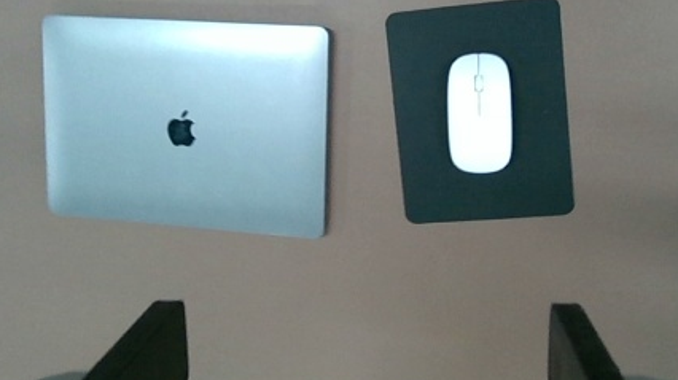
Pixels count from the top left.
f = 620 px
Q: If a hook dragged the laptop horizontally until it reached the nearer side edge of the picture, would it move left or right?
A: left
Q: From the camera's view, does putting your hand on the left side of the laptop and pushing move the laptop toward the mouse?
A: yes
Q: Would recording the width of the mouse in place of the width of the laptop underestimate or overestimate the true width of the laptop?
A: underestimate
